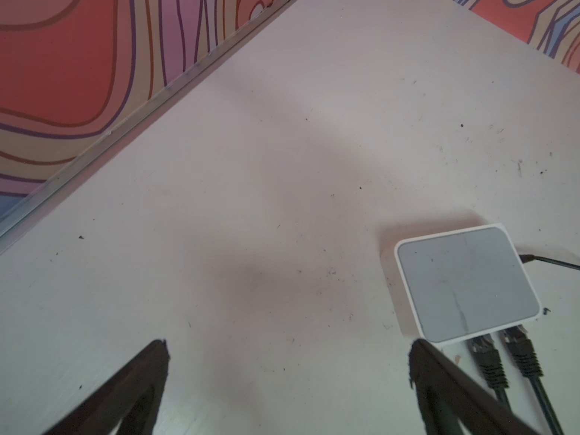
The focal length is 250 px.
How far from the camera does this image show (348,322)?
187 millimetres

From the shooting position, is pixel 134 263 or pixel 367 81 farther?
pixel 367 81

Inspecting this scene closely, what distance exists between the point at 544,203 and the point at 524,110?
117 millimetres

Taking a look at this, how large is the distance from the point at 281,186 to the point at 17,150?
219mm

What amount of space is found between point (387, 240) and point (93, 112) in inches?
11.64

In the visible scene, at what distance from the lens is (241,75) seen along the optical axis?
251 mm

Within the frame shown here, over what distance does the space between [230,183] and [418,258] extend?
159mm

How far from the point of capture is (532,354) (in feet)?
0.60

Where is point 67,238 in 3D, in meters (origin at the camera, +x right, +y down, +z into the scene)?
(-0.160, 0.014, 0.178)

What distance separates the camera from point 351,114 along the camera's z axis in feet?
0.84

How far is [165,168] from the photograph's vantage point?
0.21 m

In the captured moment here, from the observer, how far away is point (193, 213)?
0.647ft

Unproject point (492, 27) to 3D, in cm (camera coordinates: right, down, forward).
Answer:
(28.3, -24.8, 34.6)

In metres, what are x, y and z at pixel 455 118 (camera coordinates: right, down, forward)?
(0.183, -0.103, 0.274)

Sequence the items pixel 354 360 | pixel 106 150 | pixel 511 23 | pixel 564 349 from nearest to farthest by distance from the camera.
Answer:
pixel 354 360 → pixel 564 349 → pixel 106 150 → pixel 511 23

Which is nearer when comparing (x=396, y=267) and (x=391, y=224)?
(x=396, y=267)

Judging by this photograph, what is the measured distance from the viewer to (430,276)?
18.7cm

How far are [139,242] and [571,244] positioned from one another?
383mm

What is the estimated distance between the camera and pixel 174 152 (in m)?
0.21

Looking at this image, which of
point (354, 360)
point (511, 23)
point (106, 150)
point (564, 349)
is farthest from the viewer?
point (511, 23)

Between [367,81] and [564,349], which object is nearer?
[564,349]

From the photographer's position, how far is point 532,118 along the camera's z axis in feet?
0.96

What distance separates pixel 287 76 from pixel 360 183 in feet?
0.43
